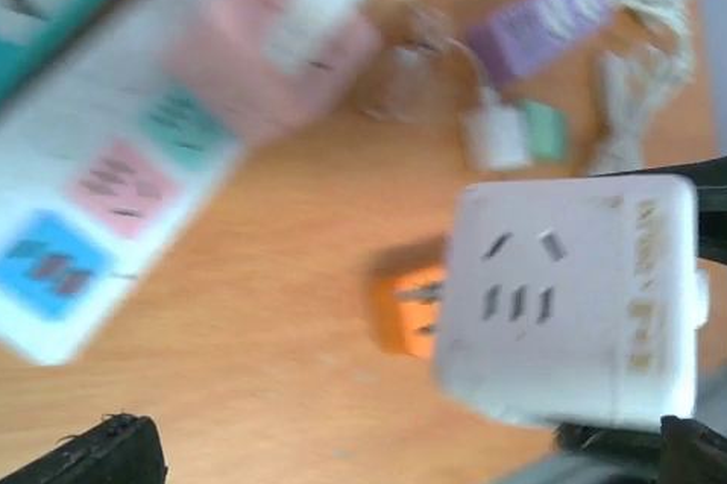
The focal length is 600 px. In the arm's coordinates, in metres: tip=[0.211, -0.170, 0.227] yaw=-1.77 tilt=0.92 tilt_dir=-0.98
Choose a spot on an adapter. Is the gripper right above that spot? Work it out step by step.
Adapter: pixel (575, 289)
Spot straight below the gripper: (65, 367)
Offset right in the image ≈ 0.049 m
Offset up in the image ≈ 0.028 m
Image right, in the arm's axes = (cos(yaw), sin(yaw)) = (cos(-1.77), sin(-1.77)) = (-0.198, -0.980)
Image up, in the arm's axes = (-sin(yaw), cos(yaw)) = (0.980, -0.198)
Move = offset right * image right + offset up * image up = 0.049 * (-0.198, -0.980) + 0.028 * (0.980, -0.198) = (0.018, -0.054) m
Target = tip + move = (0.211, -0.170) + (0.018, -0.054) = (0.229, -0.224) m
Length of the move = sqrt(0.018^2 + (-0.054)^2) = 0.057 m
Lined up (within 0.02 m)? 0.057 >= 0.02, so no
